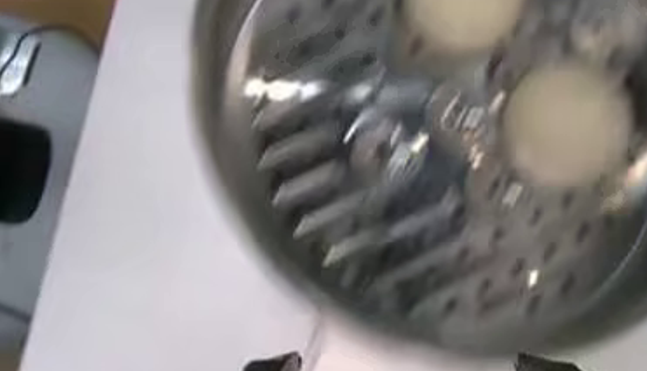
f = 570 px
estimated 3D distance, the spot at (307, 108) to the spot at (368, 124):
1.5 inches
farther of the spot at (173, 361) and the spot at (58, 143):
the spot at (58, 143)
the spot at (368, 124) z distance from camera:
14.0 inches
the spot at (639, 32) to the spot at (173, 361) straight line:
16.5 inches
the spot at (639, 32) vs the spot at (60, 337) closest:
the spot at (639, 32)
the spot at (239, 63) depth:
13.8 inches
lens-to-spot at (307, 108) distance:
14.1 inches
